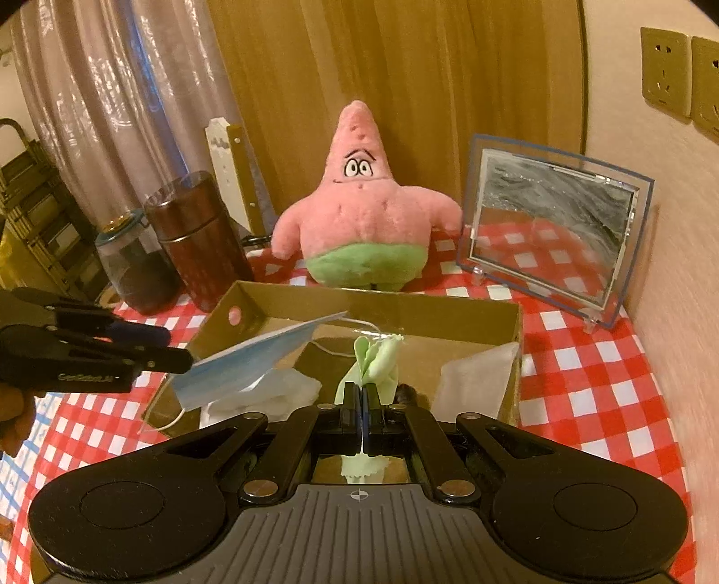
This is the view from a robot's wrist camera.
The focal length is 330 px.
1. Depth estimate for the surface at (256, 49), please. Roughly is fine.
0.34 m
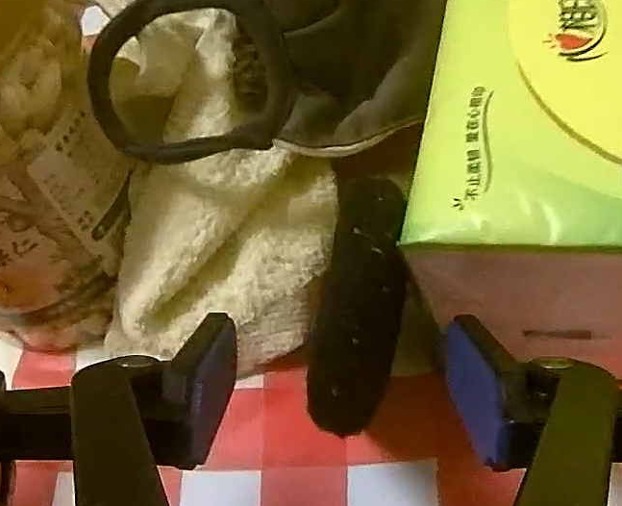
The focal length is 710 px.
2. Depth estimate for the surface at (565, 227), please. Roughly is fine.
0.14 m
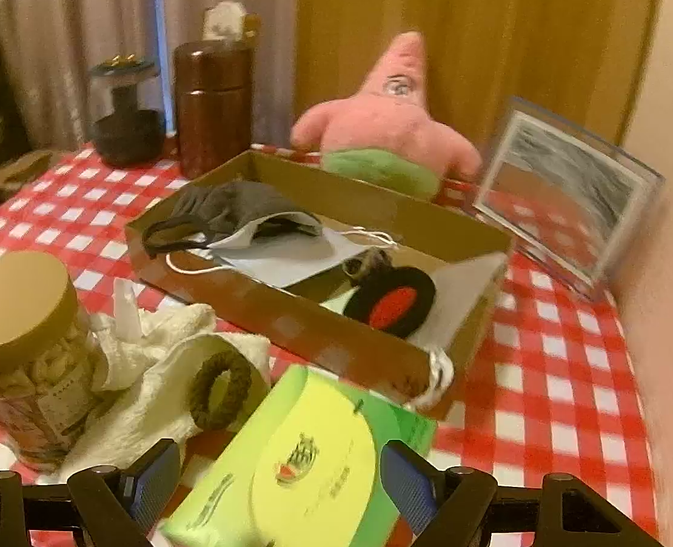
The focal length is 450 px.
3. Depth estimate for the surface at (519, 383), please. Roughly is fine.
0.38 m
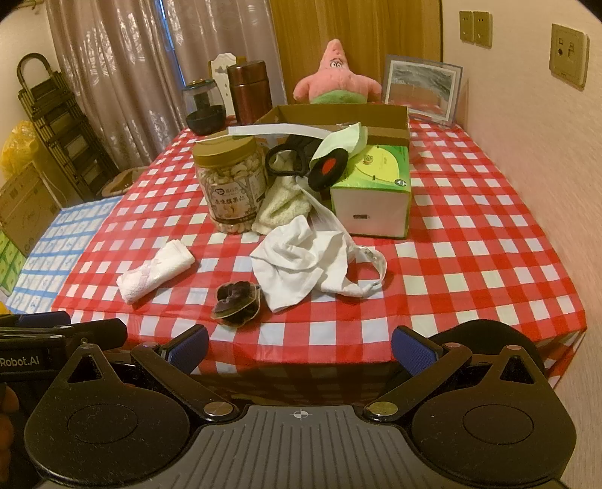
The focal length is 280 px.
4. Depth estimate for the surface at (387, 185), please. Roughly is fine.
0.31 m
